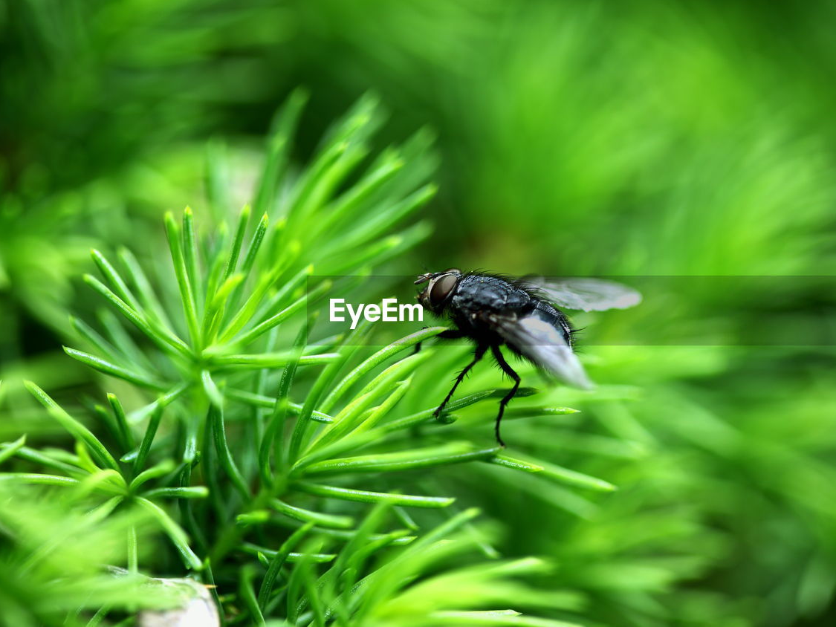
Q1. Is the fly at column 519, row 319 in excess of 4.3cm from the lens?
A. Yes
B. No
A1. A

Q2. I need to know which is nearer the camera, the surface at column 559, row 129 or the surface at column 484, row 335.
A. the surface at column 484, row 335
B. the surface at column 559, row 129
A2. A

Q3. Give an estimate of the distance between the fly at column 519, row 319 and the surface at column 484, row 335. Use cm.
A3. 0.2cm

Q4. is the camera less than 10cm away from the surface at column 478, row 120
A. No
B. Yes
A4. B

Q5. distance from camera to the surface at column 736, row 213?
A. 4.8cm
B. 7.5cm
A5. B

